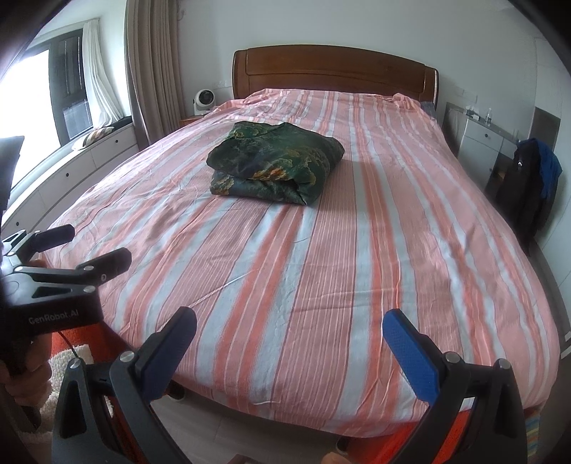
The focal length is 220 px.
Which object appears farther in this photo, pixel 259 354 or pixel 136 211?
pixel 136 211

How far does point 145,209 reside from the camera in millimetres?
454

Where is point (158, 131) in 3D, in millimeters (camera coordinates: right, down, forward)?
(-1238, -1079, 1698)

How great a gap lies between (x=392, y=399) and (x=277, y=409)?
133mm

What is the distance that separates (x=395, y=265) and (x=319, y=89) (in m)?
1.673

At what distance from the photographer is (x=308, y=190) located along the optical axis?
0.416 m

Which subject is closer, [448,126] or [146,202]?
[146,202]

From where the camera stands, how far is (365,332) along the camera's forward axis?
0.802ft

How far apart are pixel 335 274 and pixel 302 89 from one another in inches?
63.42

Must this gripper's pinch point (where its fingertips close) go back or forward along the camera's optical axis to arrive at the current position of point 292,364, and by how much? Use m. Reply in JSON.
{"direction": "forward", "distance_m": 0.094}

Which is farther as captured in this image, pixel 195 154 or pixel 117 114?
pixel 117 114

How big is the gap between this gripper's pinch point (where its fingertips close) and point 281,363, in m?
0.139

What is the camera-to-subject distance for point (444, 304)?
0.261 meters

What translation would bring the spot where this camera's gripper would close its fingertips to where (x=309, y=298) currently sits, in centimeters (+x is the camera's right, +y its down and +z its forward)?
(3.0, 3.7, 15.7)

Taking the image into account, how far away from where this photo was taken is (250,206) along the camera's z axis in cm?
45.1

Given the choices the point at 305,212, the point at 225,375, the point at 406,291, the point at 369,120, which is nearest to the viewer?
the point at 225,375

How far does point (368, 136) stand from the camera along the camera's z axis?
870 millimetres

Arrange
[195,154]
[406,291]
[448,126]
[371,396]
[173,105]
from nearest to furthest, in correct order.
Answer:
[371,396]
[406,291]
[195,154]
[448,126]
[173,105]

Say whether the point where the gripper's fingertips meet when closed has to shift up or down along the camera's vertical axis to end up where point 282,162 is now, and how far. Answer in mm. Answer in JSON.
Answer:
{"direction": "up", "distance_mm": 188}

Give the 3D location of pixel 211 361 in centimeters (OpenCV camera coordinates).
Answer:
(-9.0, 14.2, 22.8)

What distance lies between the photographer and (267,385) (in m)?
0.211

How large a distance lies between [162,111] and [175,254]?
2107 mm

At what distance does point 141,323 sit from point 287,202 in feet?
1.153

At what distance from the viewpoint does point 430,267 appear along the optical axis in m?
0.314

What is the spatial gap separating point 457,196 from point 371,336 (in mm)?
529

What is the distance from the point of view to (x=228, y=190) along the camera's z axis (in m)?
0.465

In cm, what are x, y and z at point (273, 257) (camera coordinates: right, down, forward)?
(-1.9, 2.3, 34.0)
